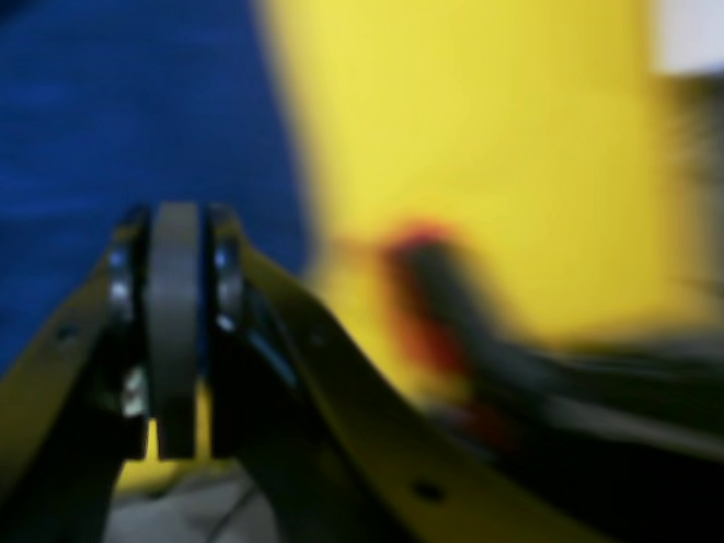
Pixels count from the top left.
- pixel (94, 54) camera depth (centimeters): 19.3
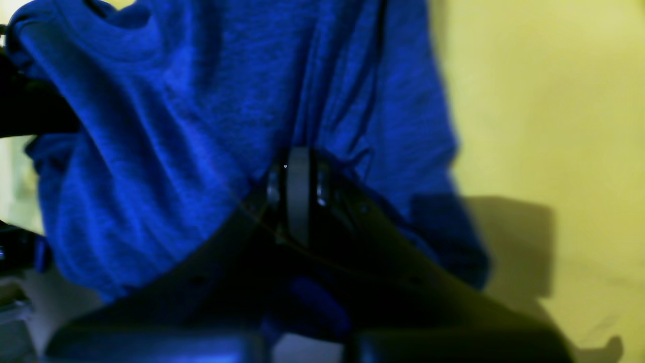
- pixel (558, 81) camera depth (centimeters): 7.7
